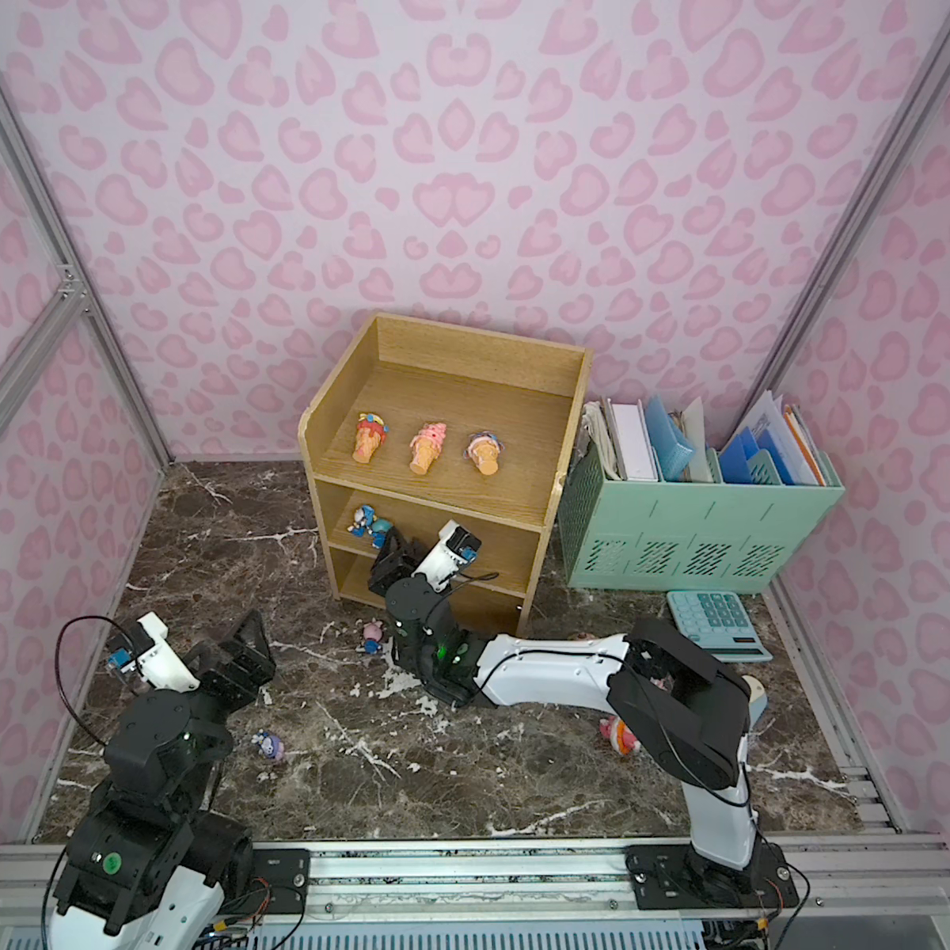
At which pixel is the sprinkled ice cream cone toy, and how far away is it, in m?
(372, 431), 0.772 m
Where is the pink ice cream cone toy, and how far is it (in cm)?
(424, 446), 75.7 cm
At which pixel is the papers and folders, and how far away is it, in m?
(643, 440), 0.881 m
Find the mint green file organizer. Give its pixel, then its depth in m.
(618, 533), 0.909 m
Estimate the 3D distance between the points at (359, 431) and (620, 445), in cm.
38.9
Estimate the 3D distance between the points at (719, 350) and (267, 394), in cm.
85.2
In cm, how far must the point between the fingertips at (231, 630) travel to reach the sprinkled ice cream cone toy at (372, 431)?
30.2
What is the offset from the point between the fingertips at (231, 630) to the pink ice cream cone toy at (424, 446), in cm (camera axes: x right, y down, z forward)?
23.1, -22.4, 5.0
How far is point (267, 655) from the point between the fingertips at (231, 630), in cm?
9.0
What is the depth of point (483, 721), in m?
0.886
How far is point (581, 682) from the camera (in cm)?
54.3
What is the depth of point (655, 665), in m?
0.545
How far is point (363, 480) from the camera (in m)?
0.767
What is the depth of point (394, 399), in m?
0.868
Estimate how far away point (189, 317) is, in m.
1.034
